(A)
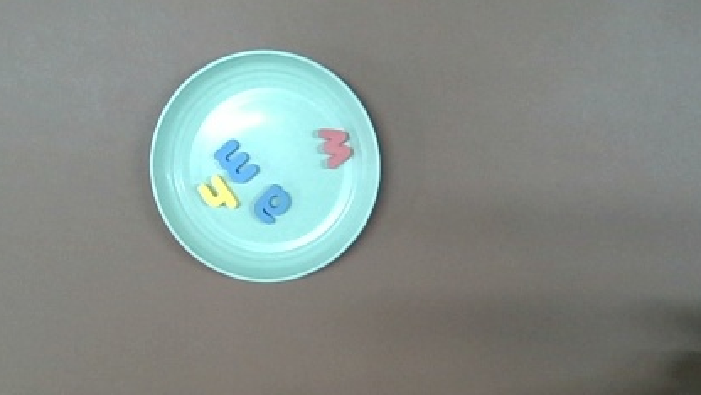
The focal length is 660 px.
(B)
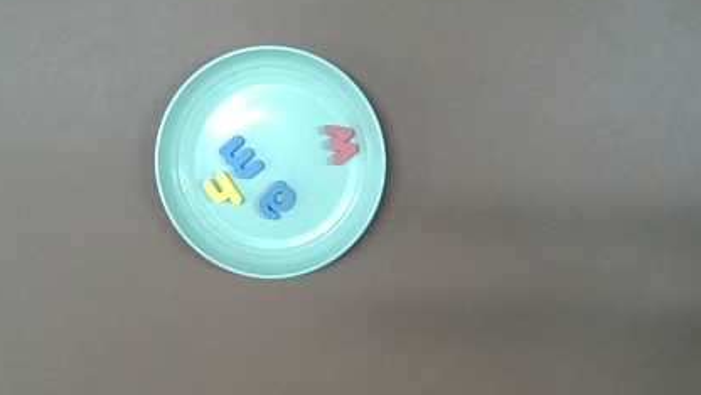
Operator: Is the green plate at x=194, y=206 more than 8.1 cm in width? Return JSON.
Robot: {"answer": true}
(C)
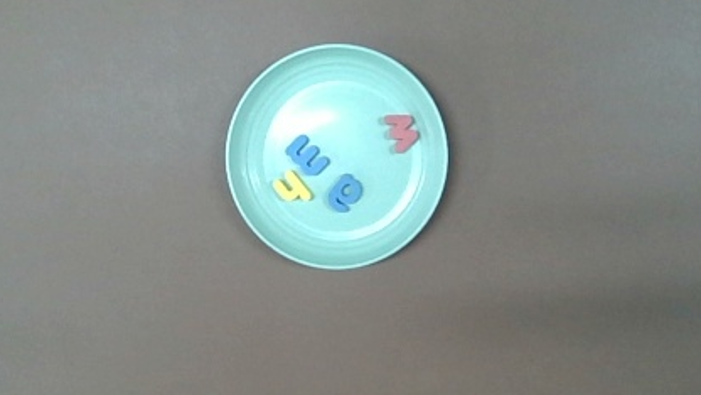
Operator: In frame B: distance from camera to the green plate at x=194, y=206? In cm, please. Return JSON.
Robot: {"answer_cm": 58.3}
